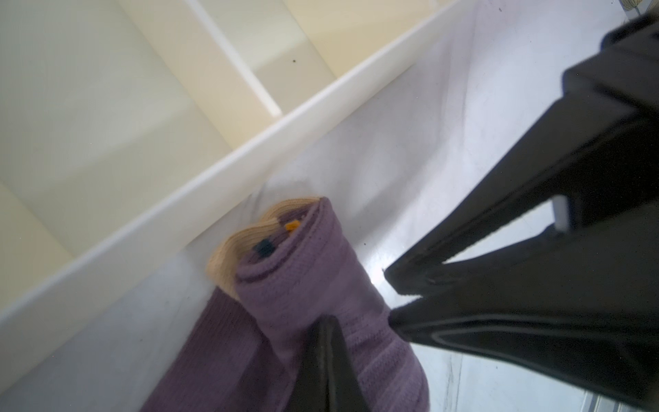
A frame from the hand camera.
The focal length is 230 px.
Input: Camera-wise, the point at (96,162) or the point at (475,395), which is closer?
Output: the point at (96,162)
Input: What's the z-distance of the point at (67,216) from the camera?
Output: about 8.8 cm
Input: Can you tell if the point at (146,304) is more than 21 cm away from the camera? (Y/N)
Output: N
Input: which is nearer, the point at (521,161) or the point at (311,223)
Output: the point at (521,161)
